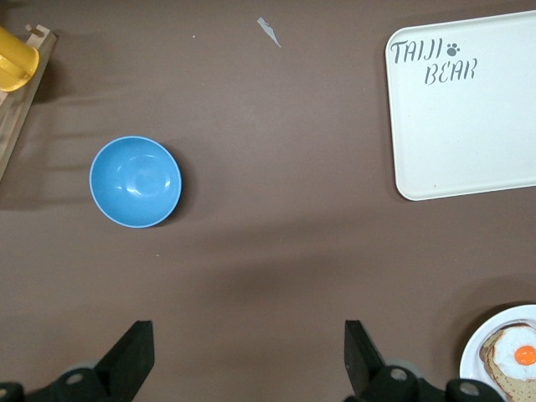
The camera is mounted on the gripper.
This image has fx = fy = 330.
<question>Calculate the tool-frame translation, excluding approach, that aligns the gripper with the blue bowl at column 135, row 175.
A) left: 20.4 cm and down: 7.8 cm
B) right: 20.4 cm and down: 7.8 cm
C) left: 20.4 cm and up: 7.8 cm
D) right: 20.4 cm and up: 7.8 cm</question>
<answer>C</answer>
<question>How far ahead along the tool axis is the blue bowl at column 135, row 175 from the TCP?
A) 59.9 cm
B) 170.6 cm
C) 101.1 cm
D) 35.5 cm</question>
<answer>D</answer>
